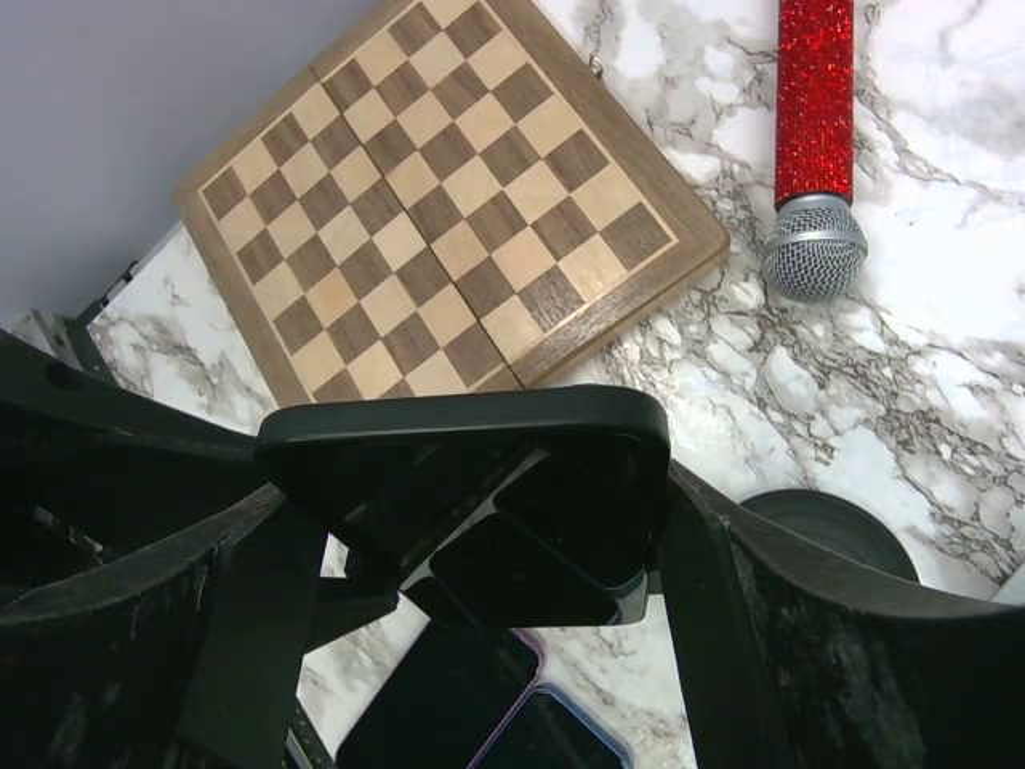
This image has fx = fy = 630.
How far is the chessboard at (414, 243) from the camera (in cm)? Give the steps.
Real span ≈ 28.5 cm
Endpoints: (262, 369), (603, 88)
Span in the image = √((603 - 262)² + (369 - 88)²) = 442 px
Depth = focal length · real span / span in the image = 630 · 28.5 / 442 = 40.6 cm
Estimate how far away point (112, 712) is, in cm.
6.8
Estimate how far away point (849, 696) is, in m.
0.058
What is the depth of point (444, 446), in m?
0.101
